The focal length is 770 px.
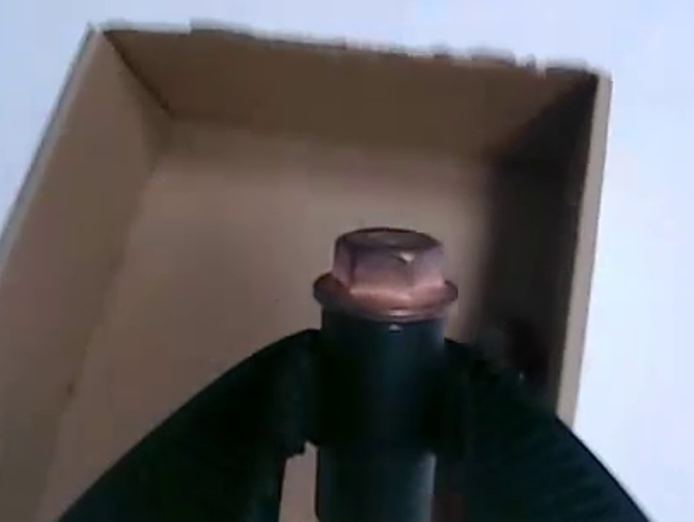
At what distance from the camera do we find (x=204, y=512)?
0.091 m

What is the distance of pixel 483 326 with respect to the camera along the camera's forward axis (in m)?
0.237

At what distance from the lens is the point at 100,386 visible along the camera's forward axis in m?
0.257

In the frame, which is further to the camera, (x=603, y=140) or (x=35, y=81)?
(x=35, y=81)

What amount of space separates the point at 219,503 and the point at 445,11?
235 mm

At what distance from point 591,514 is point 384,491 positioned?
0.044m

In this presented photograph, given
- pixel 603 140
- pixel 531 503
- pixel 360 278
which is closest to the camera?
pixel 531 503

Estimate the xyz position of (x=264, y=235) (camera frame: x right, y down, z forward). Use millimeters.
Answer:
(-28, -9, 265)

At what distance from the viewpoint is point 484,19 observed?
0.281 meters

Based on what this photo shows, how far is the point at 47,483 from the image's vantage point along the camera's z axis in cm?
24.7

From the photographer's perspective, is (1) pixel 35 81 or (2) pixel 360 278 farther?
(1) pixel 35 81

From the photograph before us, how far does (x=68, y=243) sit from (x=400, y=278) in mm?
166

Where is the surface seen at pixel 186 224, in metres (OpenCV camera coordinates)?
(-0.055, -0.013, 0.273)

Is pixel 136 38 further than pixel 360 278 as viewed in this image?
Yes

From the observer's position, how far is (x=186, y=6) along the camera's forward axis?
0.311 metres

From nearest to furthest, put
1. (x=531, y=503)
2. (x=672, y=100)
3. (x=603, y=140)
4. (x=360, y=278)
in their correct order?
(x=531, y=503) → (x=360, y=278) → (x=603, y=140) → (x=672, y=100)

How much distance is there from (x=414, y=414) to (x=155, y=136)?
0.619ft

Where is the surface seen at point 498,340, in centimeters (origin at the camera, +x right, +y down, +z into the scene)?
(4.5, 2.3, 22.7)

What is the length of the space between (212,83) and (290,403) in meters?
0.172

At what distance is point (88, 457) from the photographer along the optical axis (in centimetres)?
24.7

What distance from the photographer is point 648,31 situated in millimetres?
265

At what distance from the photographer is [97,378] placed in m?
0.258

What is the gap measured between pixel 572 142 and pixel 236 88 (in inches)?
4.45
